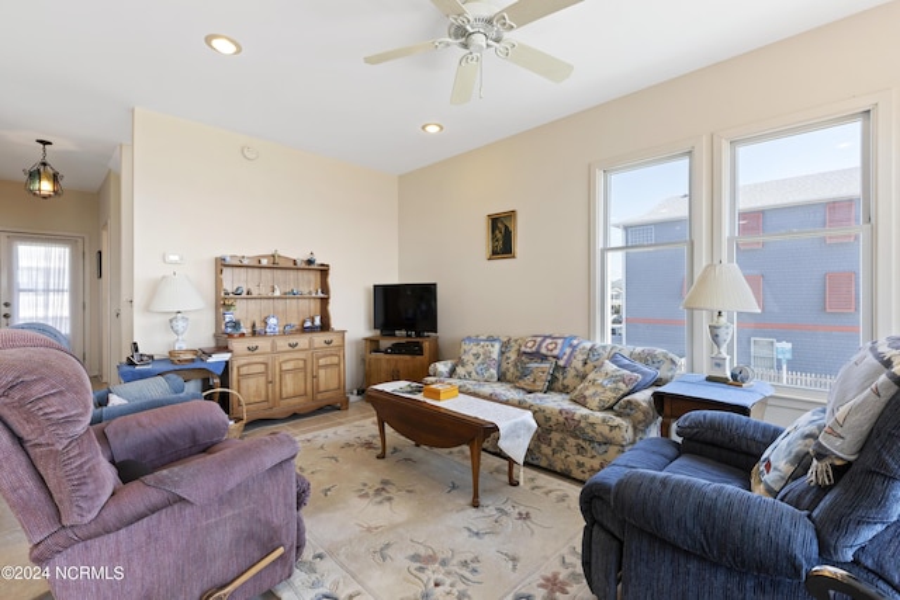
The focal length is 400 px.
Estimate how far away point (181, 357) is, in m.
3.31
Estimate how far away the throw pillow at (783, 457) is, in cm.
135.1
